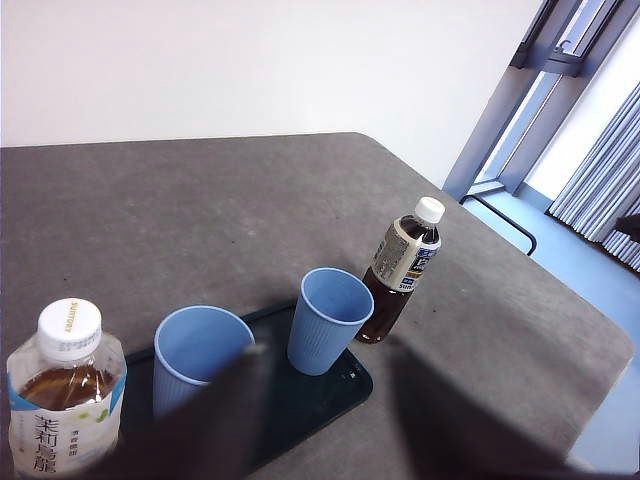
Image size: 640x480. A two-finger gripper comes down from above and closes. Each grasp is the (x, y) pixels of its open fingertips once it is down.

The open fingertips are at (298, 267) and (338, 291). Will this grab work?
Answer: No

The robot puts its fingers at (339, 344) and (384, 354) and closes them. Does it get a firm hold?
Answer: No

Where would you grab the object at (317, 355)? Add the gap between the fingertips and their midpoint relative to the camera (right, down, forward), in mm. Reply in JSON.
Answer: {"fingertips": [[289, 318], [365, 338]], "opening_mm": 88, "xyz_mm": [1, 96, 494]}

